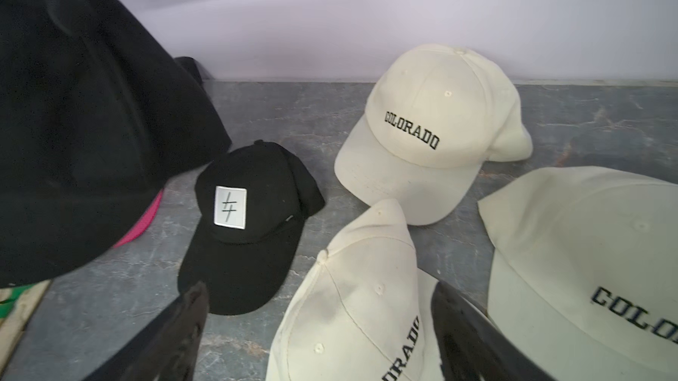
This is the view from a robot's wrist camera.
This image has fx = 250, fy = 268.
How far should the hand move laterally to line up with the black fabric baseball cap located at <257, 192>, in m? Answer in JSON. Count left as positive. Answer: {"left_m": 0.076}
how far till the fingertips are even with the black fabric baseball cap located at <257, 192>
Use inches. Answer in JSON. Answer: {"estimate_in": 8.1}
